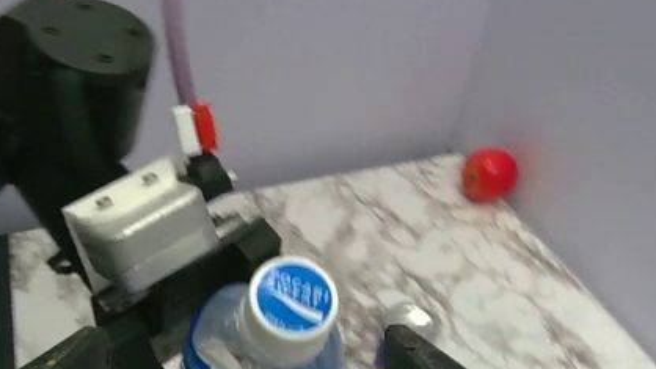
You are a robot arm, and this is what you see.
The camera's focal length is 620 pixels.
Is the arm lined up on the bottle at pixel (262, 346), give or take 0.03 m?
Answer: No
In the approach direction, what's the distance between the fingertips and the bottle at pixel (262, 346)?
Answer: 0.026 m
